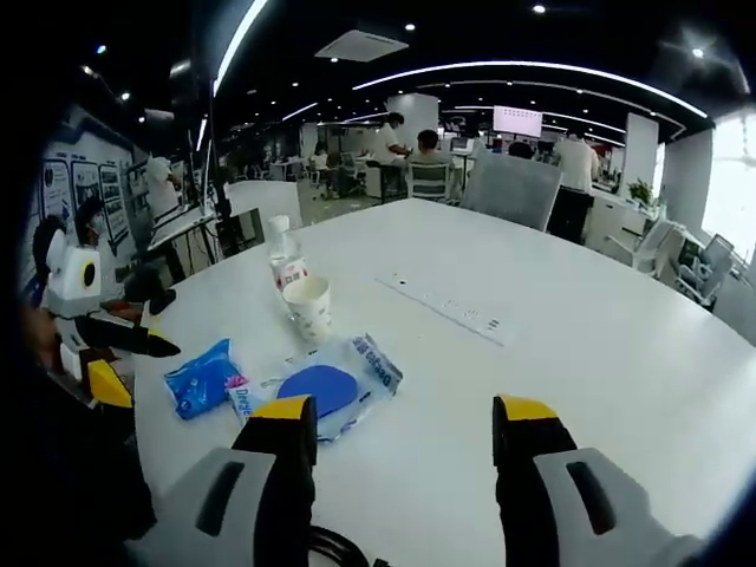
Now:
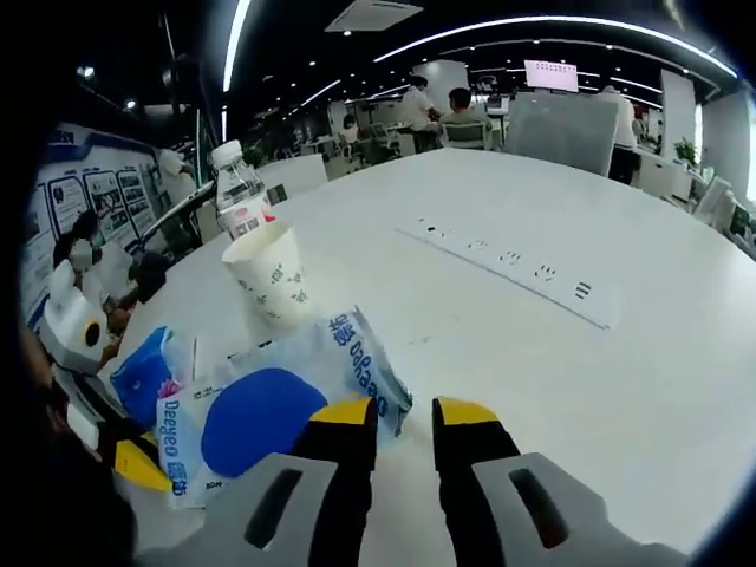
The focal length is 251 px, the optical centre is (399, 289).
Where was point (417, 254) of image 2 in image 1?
[394, 300]
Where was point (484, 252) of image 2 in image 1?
[435, 300]
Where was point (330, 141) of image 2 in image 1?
[298, 162]
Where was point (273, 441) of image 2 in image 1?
[334, 401]
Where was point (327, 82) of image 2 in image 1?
[305, 103]
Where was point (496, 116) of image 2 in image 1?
[460, 155]
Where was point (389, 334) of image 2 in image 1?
[382, 346]
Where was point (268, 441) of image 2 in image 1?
[331, 401]
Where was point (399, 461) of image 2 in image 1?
[396, 404]
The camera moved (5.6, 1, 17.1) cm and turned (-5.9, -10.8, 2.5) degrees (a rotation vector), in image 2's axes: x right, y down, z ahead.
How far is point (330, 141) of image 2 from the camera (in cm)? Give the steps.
Match in image 1: (298, 162)
Lens distortion: too large to triangulate
Depth: about 430.4 cm
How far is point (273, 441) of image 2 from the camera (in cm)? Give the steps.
Match in image 1: (334, 401)
Lens distortion: too large to triangulate
Depth: about 12.3 cm
